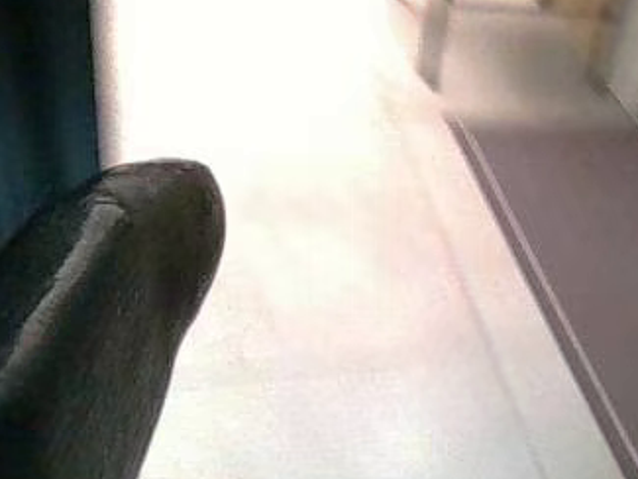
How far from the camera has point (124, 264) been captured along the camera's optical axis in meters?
0.077

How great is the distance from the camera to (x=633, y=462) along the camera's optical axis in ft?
3.404

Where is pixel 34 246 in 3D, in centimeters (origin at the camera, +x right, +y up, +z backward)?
(-2.6, 0.0, -7.8)

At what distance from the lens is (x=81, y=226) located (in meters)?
0.078

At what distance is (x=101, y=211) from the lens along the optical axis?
0.081 meters

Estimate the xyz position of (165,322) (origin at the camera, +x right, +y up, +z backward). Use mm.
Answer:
(-16, -8, -87)

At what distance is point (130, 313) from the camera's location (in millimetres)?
77

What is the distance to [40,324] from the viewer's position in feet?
0.219

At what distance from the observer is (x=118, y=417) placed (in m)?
0.075

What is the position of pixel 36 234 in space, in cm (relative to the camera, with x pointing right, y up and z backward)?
(-2.7, 0.1, -8.2)

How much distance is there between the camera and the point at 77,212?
0.268 feet

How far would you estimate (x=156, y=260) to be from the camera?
0.084m
